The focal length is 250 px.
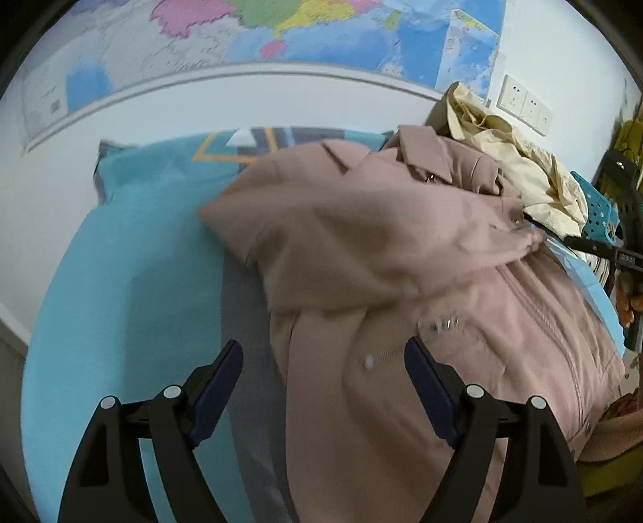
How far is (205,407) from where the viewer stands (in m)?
0.069

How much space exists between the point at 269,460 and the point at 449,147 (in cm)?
42.3

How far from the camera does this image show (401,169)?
1.013ft

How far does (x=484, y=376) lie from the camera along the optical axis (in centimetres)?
14.7

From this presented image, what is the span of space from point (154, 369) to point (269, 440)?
93 mm

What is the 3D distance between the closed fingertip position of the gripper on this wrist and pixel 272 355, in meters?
0.047

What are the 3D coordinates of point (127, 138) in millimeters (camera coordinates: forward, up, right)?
(269, 229, -317)

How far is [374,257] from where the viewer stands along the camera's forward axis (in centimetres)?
17.6

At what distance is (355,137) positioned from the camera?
0.358 metres

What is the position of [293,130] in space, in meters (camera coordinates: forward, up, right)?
(0.337, 0.229, -0.041)

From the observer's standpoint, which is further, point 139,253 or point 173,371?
point 139,253

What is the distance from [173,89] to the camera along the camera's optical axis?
0.239m

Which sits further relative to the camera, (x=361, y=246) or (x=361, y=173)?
(x=361, y=173)

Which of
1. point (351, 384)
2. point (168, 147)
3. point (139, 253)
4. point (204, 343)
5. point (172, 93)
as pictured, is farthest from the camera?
point (168, 147)

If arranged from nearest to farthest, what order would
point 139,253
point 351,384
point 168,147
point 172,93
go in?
point 351,384 < point 139,253 < point 172,93 < point 168,147

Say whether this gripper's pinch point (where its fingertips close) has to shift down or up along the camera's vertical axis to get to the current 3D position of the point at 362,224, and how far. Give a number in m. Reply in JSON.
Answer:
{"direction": "up", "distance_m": 0.073}

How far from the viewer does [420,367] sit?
3.53 inches

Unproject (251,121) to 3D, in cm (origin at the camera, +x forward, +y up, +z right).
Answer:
(31.8, 24.0, -10.5)

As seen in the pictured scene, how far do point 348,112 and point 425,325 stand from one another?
342 mm

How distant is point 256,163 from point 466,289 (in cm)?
24.9

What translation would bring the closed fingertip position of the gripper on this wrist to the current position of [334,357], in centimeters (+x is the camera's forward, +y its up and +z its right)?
(1.0, -1.2, 0.9)

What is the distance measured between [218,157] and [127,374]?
1.055ft

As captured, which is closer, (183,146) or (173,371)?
(173,371)

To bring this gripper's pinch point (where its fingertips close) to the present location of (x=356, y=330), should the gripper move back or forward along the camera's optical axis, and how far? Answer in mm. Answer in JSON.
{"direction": "forward", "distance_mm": 27}

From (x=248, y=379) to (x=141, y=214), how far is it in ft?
0.822

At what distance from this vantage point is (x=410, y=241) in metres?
0.194

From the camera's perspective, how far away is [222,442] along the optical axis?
0.386 feet
